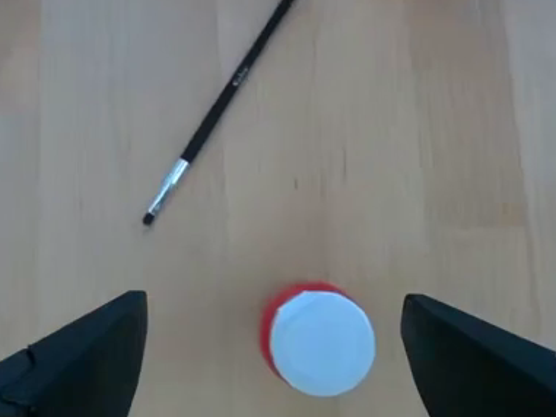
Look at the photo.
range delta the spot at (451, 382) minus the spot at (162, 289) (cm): -13.0
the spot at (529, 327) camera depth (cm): 22.4
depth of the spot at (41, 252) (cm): 21.8
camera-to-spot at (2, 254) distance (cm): 21.7
